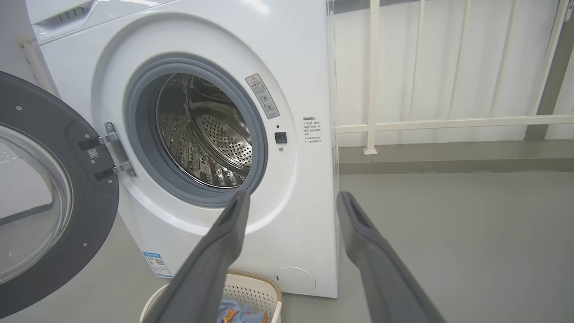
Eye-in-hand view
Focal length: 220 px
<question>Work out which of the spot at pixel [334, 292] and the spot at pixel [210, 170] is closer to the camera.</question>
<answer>The spot at pixel [334, 292].</answer>
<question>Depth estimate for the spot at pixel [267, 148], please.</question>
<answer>Roughly 417 mm.</answer>
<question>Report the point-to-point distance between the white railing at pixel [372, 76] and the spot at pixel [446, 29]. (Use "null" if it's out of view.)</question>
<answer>Roughly 334 mm.</answer>
